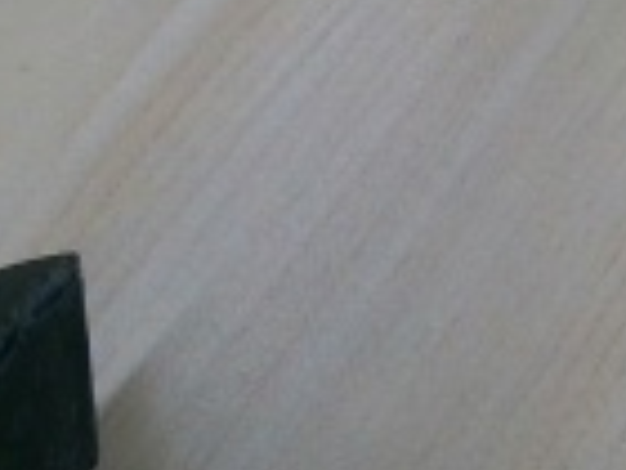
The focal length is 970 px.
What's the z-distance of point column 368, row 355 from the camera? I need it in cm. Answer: 10.9 cm
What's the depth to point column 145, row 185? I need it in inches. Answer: 4.8 in
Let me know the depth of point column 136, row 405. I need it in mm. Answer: 108 mm
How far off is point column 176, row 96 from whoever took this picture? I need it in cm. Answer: 12.7 cm
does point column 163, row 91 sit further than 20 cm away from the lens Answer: No
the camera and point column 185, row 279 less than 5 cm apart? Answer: No
